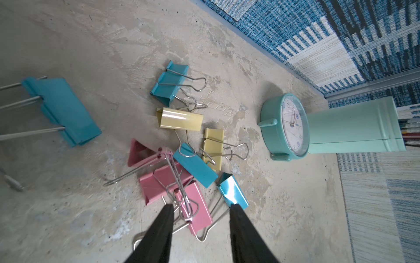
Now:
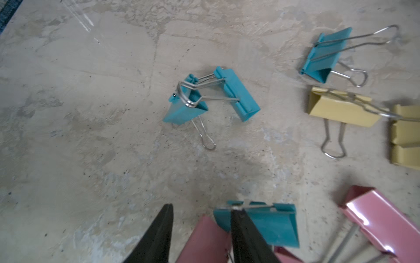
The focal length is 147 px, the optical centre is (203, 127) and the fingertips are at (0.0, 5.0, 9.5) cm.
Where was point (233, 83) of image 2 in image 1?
[59, 102]
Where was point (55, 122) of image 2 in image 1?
out of view
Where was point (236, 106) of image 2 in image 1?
[62, 135]
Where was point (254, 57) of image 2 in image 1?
[103, 66]
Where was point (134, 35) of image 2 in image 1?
out of view
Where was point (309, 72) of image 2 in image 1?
[156, 95]
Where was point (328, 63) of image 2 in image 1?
[168, 93]
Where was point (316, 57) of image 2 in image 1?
[162, 83]
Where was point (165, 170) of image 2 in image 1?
out of view
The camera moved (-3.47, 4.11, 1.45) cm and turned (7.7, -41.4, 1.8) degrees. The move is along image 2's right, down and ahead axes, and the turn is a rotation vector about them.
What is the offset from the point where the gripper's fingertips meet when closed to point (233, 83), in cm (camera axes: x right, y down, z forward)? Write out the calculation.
Same point in image 1: (59, 102)
Lens distortion: small
Corrected for the turn = (59, 102) rotated by (-7.7, 41.4, -1.8) degrees = (196, 129)
Parallax in y = 129 - 83 = 46 px
Pixels from centre = 129 - 127 = 2 px
Depth = (focal length * move down - pixels from centre * move ahead) / parallax = (147 * 4.11 - 2 * 1.45) / 46 = (604.17 - 2.9) / 46 = 601.27 / 46 = 13.1 cm
Right of the camera ≈ 2.7 cm
Down from the camera ≈ -3.7 cm
From the fingertips = (right, down, depth) - fingertips = (2.7, -3.7, 13.1) - (0.0, 5.0, 9.5) = (2.7, -8.7, 3.6) cm
Between the fingers? no
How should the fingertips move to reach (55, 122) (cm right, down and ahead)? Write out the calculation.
Same point in image 1: out of view, so can't triangulate
Depth ≈ 16.4 cm
Right of the camera = (x - centre x) * depth / focal length = (55 - 203) * 16.4 / 147 = -16.5 cm
Down from the camera = (y - centre y) * depth / focal length = (122 - 127) * 16.4 / 147 = -0.6 cm
From the fingertips = (right, down, depth) - fingertips = (-16.5, -0.6, 16.4) - (0.0, 5.0, 9.5) = (-16.5, -5.6, 6.9) cm
Between the fingers? no
